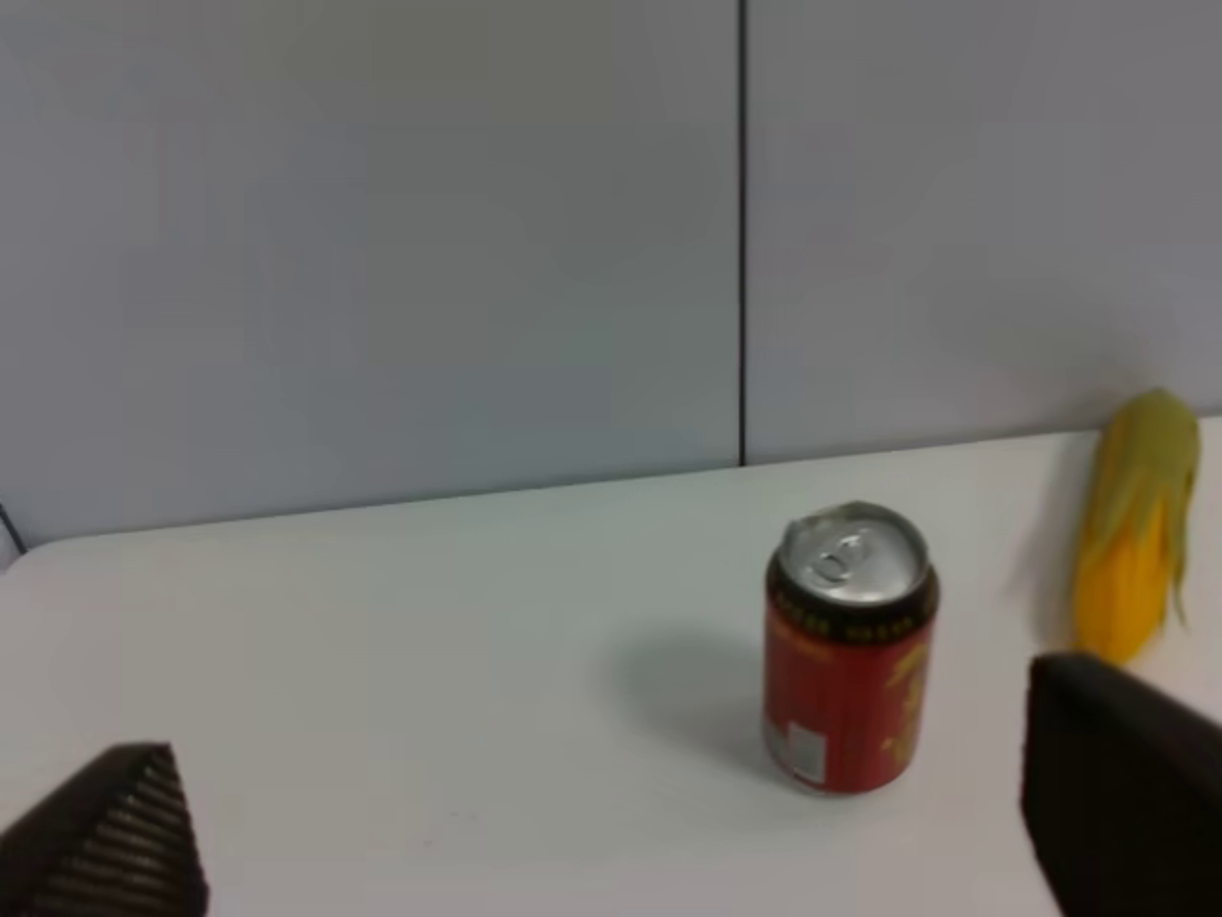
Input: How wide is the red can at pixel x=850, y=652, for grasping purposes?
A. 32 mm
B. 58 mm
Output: B.
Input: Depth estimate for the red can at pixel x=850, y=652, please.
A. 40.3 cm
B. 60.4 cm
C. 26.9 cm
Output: A.
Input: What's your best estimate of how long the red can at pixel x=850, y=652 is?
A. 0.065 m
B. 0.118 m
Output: B.
